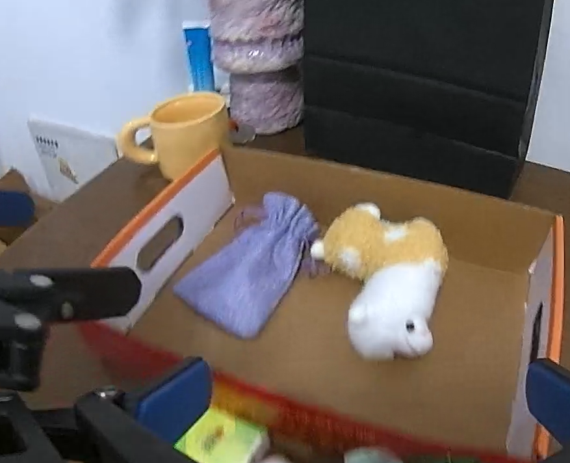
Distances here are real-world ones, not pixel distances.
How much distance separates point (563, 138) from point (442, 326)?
0.330m

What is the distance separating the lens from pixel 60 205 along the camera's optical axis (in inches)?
22.17

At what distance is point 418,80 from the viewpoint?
1.495 feet

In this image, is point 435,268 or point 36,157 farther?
point 36,157

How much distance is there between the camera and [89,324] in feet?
1.029

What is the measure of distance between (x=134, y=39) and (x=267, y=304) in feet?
2.187

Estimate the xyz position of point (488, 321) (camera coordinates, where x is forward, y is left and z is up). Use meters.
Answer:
(0.363, -0.164, -0.074)

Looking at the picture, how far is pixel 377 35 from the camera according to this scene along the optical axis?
454 millimetres

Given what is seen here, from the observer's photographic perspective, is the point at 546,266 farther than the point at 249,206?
No

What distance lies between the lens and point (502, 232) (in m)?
0.385

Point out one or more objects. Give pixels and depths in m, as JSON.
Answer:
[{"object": "pouch", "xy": [247, 270], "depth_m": 0.400}, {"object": "plush", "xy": [390, 273], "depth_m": 0.349}, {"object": "green packet", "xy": [225, 445], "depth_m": 0.286}]

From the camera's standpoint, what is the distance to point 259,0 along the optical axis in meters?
0.518

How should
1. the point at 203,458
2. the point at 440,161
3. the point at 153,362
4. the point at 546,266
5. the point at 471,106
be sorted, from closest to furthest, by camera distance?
the point at 203,458, the point at 153,362, the point at 546,266, the point at 471,106, the point at 440,161

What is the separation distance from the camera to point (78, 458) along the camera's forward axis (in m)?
0.082

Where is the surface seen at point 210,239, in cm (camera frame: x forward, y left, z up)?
(47.3, 7.3, -0.8)

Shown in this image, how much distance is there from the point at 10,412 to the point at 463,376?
0.318m

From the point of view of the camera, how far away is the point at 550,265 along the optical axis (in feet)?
1.058

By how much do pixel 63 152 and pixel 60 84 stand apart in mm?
212
